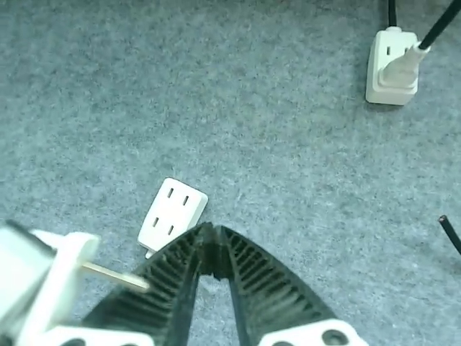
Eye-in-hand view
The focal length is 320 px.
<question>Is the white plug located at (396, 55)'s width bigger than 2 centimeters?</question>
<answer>Yes.</answer>
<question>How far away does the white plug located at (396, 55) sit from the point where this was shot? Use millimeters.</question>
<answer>The depth of the white plug located at (396, 55) is 231 millimeters.</answer>
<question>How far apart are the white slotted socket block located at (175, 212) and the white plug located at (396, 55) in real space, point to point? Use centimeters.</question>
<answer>From the white slotted socket block located at (175, 212) to the white plug located at (396, 55) it is 18.9 centimeters.</answer>
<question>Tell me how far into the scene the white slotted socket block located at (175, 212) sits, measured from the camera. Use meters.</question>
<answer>The distance between the lens and the white slotted socket block located at (175, 212) is 0.218 meters.</answer>
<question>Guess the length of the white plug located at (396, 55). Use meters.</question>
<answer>End to end, the white plug located at (396, 55) spans about 0.054 meters.</answer>
